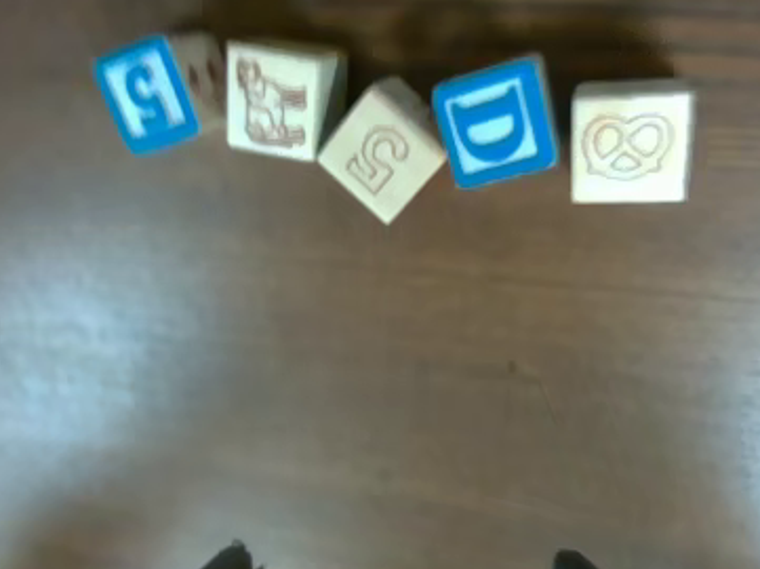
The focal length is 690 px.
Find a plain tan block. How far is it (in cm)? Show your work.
Pixel: (384, 157)
Opposite edges: (349, 114), (426, 180)
Apparent size = sqrt((426 - 349)^2 + (180 - 114)^2) = 101 px
Actual size: about 3.0 cm
Depth = focal length * actual size / apparent size = 690 * 3.0 / 101 = 20.5 cm
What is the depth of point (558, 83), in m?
0.215
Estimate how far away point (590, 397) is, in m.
0.259
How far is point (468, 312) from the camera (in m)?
0.257
